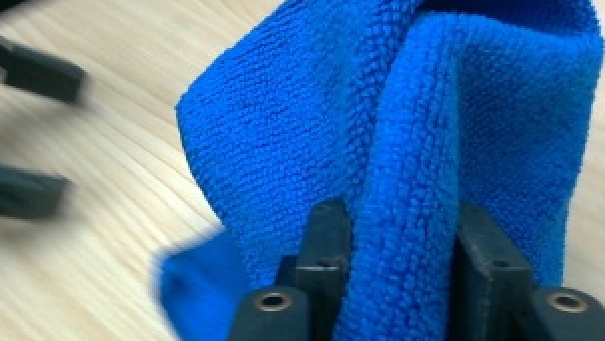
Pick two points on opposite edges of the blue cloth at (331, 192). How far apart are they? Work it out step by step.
Physical span ≈ 10.5 cm
Edge pixels: (197, 179), (566, 216)
Apparent span = √((566 - 197)² + (216 - 179)²) = 371 px
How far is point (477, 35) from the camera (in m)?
0.09
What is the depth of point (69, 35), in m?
0.32
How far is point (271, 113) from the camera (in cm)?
12.0
